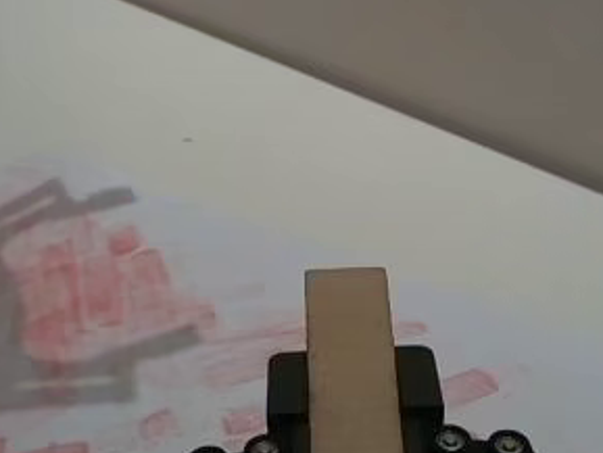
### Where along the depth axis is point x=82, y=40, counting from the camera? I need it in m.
Roughly 0.452 meters

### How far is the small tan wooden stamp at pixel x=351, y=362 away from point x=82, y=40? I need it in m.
Roughly 0.340 meters

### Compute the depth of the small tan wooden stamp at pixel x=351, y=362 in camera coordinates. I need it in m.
Roughly 0.166 meters

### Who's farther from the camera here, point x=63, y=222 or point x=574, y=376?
Point x=63, y=222

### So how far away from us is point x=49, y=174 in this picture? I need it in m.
Roughly 0.371 meters

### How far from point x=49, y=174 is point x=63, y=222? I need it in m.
Roughly 0.034 meters

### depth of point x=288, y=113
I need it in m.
Roughly 0.410 meters

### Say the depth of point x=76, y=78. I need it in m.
Roughly 0.427 meters

